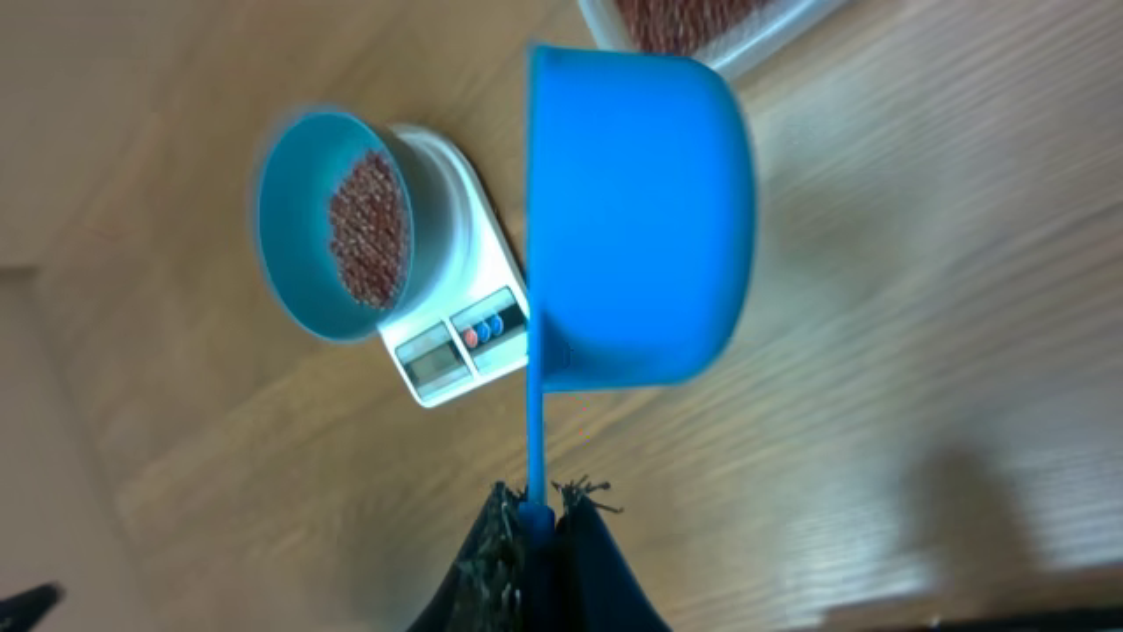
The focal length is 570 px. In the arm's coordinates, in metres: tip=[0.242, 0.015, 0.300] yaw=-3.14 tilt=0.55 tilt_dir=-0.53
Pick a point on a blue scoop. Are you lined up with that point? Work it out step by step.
Blue scoop: at (602, 271)
Where the gripper would land: (783, 300)
Gap right in the picture ≈ 0.003 m
Gap up in the picture ≈ 0.041 m
Picture right, in the arm's axes = (cos(yaw), sin(yaw)) = (cos(-3.14), sin(-3.14)) = (-1.000, -0.002)
Picture up, in the arm's axes = (-sin(yaw), cos(yaw)) = (0.002, -1.000)
Move = gap right * picture right + gap up * picture up = 0.003 * (-1.000, -0.002) + 0.041 * (0.002, -1.000) = (-0.003, -0.041) m
Goal = tip + move = (0.242, 0.015) + (-0.003, -0.041) = (0.239, -0.026) m
Length of the move = sqrt((-0.003)^2 + (-0.041)^2) = 0.041 m
Lined up (within 0.02 m)? 0.041 >= 0.02, so no
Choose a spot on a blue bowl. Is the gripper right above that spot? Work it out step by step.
Blue bowl: at (325, 139)
Where the gripper would land: (783, 300)
Gap right in the picture ≈ -0.329 m
Gap up in the picture ≈ 0.111 m
Picture right, in the arm's axes = (cos(yaw), sin(yaw)) = (cos(-3.14), sin(-3.14)) = (-1.000, -0.002)
Picture up, in the arm's axes = (-sin(yaw), cos(yaw)) = (0.002, -1.000)
Move = gap right * picture right + gap up * picture up = -0.329 * (-1.000, -0.002) + 0.111 * (0.002, -1.000) = (0.329, -0.110) m
Goal = tip + move = (0.242, 0.015) + (0.329, -0.110) = (0.571, -0.095) m
Length of the move = sqrt(0.329^2 + (-0.110)^2) = 0.347 m
Lined up (within 0.02 m)? 0.347 >= 0.02, so no
